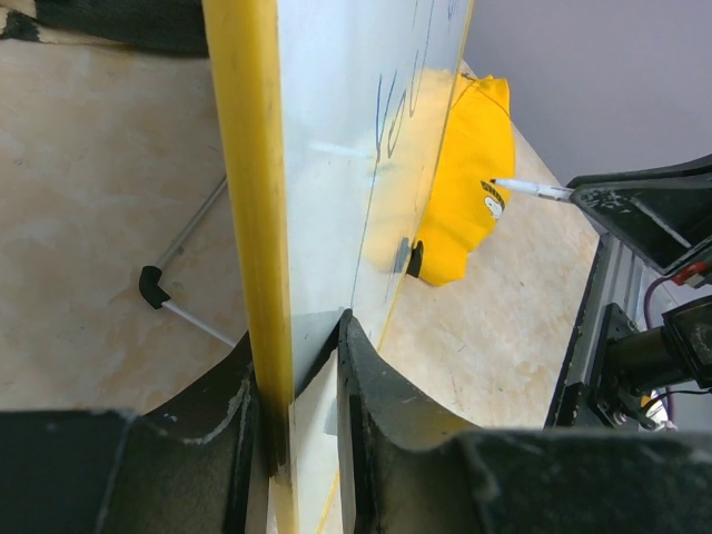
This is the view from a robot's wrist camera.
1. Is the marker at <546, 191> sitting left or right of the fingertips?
right
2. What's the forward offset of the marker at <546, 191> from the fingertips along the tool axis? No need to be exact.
0.18m
